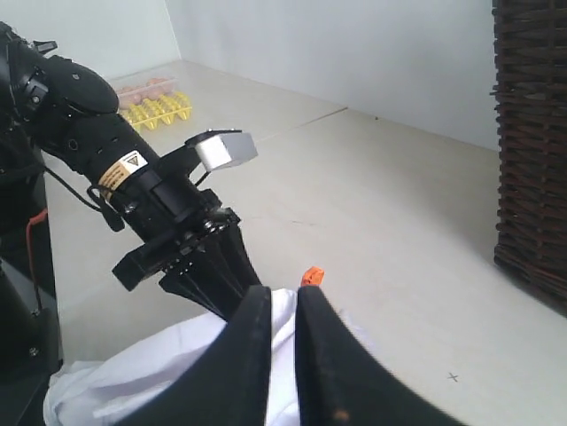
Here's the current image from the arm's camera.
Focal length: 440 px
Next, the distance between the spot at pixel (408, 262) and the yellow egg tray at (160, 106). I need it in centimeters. around 91.6 centimetres
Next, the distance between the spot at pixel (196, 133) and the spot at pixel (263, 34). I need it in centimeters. around 34.8 centimetres
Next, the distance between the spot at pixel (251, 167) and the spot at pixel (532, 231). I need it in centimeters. around 52.3 centimetres
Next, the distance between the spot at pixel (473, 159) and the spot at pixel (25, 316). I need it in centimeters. around 67.0 centimetres
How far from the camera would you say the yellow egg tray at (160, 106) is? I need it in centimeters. around 122.7 centimetres
